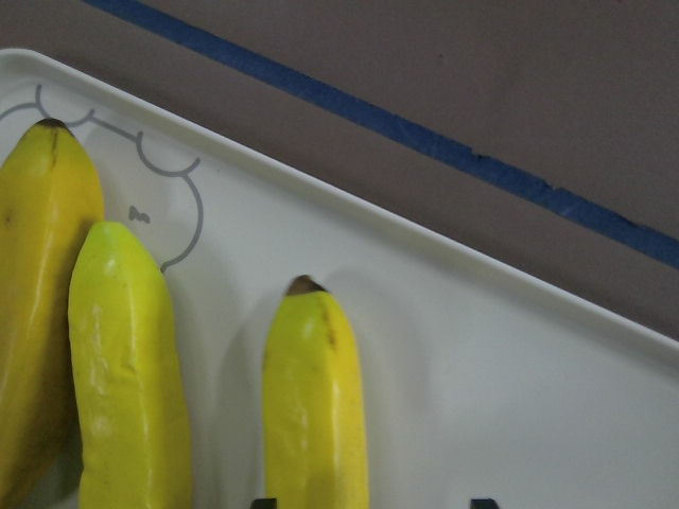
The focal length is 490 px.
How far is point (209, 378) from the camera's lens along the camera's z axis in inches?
8.08

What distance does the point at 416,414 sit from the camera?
192mm

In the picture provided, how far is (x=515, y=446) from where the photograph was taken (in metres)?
0.186

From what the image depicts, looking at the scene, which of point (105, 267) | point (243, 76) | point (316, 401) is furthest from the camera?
point (243, 76)

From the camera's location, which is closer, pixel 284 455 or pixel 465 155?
pixel 284 455

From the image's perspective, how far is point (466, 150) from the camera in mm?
196

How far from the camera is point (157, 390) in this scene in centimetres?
18.3

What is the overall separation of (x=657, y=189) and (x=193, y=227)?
18.4 centimetres

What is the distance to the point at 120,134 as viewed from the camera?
21.6cm

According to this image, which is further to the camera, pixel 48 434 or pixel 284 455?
pixel 48 434

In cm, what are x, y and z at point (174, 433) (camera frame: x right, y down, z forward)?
(-6.2, 6.6, 18.6)

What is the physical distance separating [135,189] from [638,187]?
0.668 ft

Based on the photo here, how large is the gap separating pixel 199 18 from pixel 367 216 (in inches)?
4.54

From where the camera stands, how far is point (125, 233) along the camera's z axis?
193mm

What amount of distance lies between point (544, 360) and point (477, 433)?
0.124 ft

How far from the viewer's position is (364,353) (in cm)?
19.6

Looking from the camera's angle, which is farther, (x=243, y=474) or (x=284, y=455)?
(x=243, y=474)

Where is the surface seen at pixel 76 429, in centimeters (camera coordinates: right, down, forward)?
(-11.3, 7.4, 21.1)

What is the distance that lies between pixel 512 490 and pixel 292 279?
0.117 metres

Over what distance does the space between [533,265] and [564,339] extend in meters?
0.030

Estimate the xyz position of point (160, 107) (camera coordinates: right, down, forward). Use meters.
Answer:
(-0.078, -0.065, 0.215)

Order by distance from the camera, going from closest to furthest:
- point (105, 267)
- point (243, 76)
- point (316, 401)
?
1. point (316, 401)
2. point (105, 267)
3. point (243, 76)

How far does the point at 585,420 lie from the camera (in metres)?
0.183
